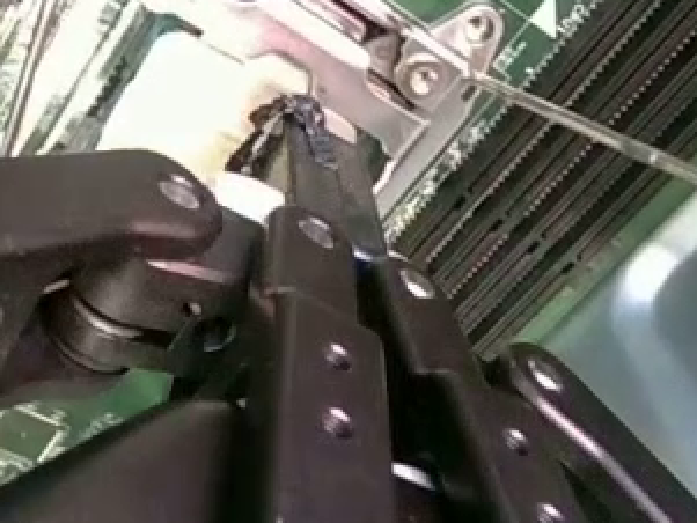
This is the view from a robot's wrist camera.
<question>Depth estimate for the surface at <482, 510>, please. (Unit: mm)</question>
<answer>89 mm</answer>
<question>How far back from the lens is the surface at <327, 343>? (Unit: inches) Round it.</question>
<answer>4 in</answer>
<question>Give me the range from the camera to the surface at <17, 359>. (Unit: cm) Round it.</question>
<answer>11 cm</answer>
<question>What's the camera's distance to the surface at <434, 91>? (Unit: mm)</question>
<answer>176 mm</answer>
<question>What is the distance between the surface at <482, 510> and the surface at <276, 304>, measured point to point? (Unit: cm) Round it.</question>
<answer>3 cm</answer>
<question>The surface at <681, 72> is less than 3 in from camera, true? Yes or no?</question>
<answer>No</answer>
